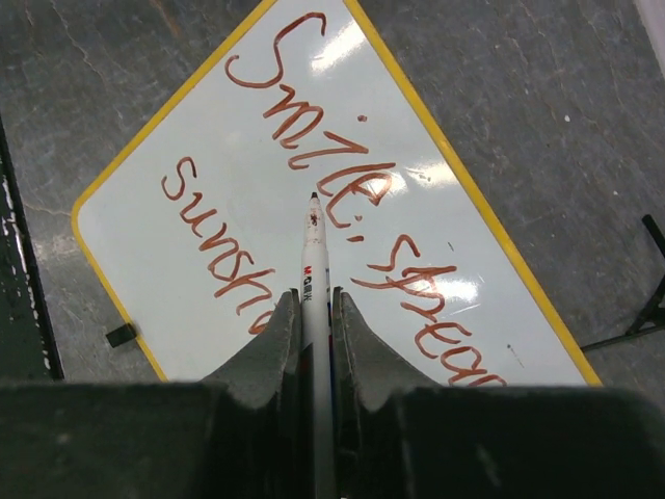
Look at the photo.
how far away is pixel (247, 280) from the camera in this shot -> 30.4 centimeters
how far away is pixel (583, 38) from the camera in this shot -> 52.0 centimeters
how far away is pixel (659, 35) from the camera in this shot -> 54.3 centimeters
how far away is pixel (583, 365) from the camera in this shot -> 23.6 centimeters
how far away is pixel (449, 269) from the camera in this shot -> 25.0 centimeters
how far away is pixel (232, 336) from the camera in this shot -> 31.9 centimeters
